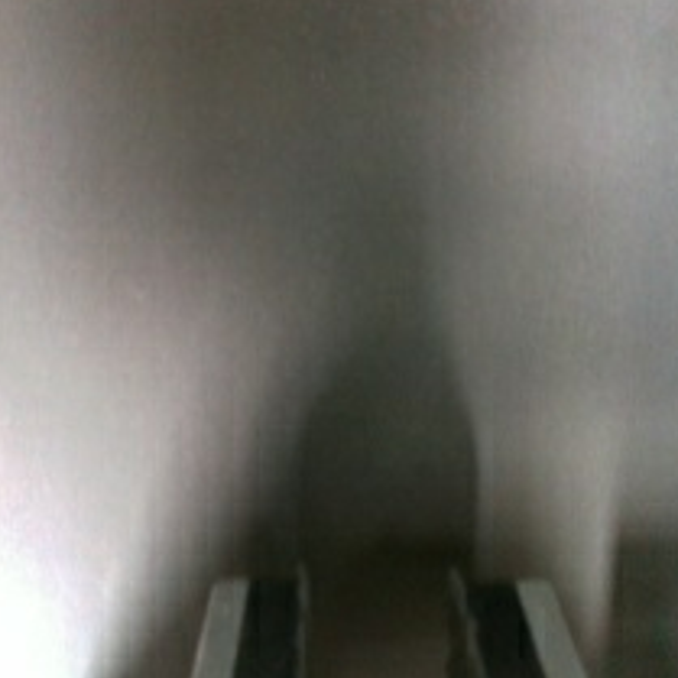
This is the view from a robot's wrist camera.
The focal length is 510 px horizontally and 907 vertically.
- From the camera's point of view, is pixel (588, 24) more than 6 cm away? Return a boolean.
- True
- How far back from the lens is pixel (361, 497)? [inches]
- 3.4 in
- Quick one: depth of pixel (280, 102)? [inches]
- 3.0 in
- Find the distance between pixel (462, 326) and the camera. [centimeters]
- 8.3 cm
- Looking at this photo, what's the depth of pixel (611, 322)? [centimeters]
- 8.3 cm
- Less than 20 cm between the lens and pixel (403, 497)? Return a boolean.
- True
